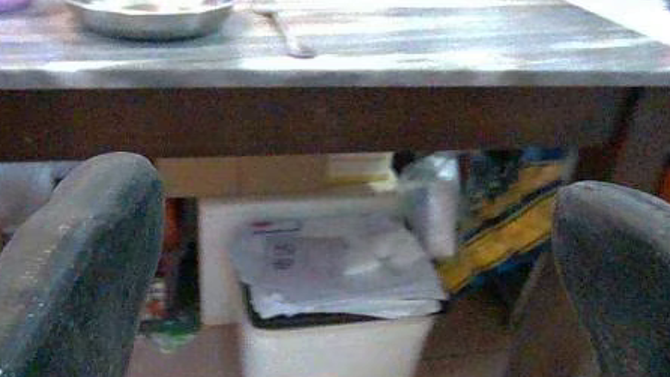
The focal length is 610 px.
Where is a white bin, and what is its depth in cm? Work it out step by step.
Position in the image: (302, 367)
Opposite edges: (242, 359), (416, 364)
Apparent size = sqrt((416 - 242)^2 + (364 - 359)^2) = 174 px
Actual size: about 29.5 cm
Distance = focal length * actual size / apparent size = 610 * 29.5 / 174 = 103.4 cm
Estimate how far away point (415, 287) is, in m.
0.955
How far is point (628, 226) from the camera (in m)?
0.082
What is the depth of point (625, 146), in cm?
62.2
